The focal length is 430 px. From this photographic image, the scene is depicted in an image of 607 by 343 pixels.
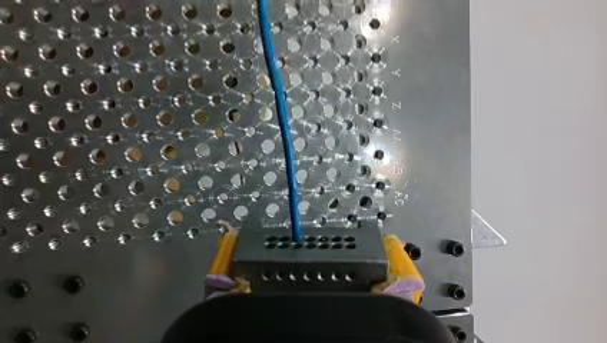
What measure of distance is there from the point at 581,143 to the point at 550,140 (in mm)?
26

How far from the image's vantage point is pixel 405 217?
282mm

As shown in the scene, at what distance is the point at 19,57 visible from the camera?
243 mm

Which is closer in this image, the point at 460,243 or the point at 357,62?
the point at 357,62

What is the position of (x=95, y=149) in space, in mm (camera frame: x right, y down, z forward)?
(-123, -20, 254)

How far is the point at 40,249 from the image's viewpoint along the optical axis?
0.256m

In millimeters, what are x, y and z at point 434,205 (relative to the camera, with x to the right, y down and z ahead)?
(85, 14, 284)

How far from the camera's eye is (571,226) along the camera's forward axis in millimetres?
326

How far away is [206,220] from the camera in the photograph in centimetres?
26.6

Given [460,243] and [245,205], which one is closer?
[245,205]

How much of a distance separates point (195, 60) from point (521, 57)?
22.2 cm

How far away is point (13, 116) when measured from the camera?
246 mm

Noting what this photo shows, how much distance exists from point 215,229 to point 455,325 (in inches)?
6.84

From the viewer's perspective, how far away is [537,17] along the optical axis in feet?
0.984

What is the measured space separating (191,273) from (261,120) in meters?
0.104

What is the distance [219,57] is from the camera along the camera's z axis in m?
0.256

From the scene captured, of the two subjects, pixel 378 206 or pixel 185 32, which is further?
pixel 378 206
